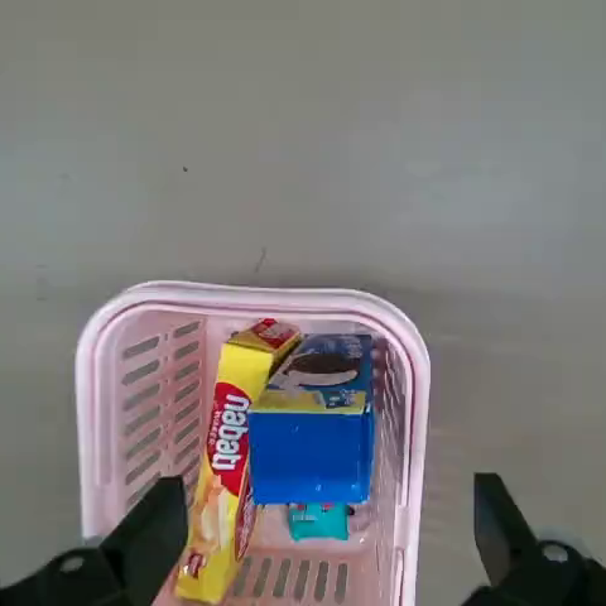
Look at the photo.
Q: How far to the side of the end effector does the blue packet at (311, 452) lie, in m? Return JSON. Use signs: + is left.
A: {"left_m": 0.018}
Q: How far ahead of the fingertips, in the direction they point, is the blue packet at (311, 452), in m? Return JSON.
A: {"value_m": 0.092}
